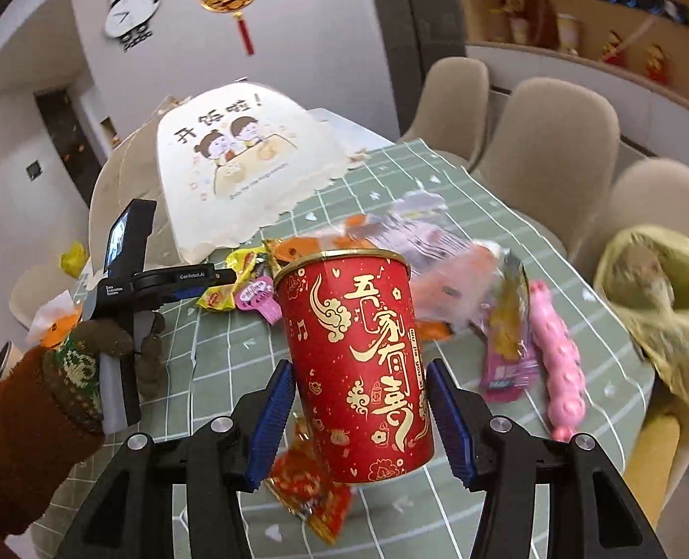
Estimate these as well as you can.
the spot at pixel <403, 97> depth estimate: 1692 millimeters
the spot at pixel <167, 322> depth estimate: 362 millimeters
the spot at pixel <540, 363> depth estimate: 212 millimeters
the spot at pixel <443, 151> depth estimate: 1225 millimeters
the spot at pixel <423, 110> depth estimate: 1202 millimeters
